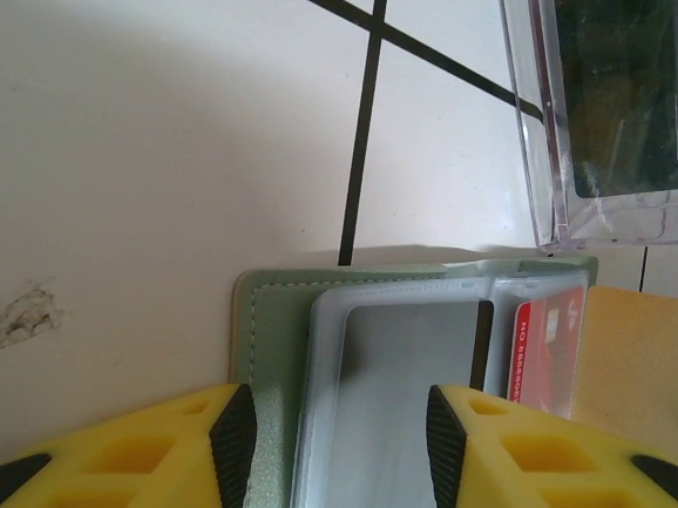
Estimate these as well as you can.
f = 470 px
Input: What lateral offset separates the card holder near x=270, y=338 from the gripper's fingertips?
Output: left: 14 mm
